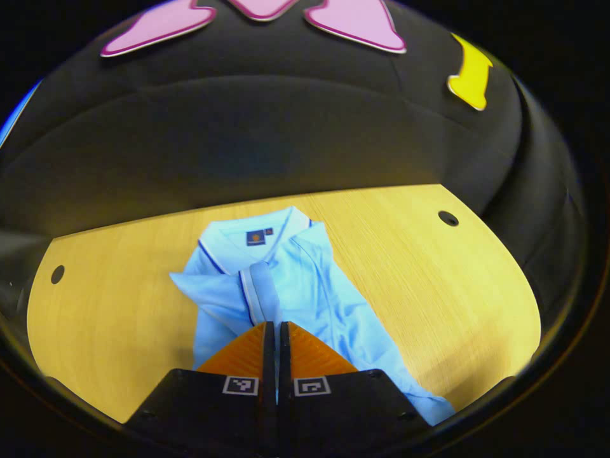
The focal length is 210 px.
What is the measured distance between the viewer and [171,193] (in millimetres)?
272

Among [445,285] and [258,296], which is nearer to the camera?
[258,296]

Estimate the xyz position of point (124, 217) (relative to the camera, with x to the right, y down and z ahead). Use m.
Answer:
(-0.340, -0.029, 0.274)

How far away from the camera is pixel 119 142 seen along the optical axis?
0.150 meters

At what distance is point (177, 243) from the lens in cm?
27.5

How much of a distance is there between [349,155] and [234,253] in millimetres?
250

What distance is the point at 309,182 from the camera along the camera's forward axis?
0.348 m

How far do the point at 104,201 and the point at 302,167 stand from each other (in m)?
0.355

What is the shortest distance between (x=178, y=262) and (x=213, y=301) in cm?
10.9

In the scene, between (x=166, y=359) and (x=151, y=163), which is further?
(x=151, y=163)

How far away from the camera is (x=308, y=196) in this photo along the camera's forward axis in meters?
0.383

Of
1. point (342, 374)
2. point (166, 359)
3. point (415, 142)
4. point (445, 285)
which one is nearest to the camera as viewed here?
point (342, 374)

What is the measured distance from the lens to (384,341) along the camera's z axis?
0.593 feet

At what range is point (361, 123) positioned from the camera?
0.827 ft

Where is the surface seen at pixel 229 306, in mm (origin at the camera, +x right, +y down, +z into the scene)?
(-78, 94, 190)

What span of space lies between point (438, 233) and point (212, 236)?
409 millimetres

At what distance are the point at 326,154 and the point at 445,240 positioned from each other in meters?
0.281

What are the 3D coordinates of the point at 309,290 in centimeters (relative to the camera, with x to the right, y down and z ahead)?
(0.6, 8.1, 22.9)

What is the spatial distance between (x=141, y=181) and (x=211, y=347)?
27.7 centimetres

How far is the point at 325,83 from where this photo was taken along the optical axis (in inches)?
7.20

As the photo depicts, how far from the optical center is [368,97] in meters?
0.211

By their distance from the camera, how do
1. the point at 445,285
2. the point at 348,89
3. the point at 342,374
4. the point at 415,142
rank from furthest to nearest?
the point at 415,142
the point at 445,285
the point at 348,89
the point at 342,374

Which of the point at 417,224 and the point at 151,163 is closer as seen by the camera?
the point at 151,163
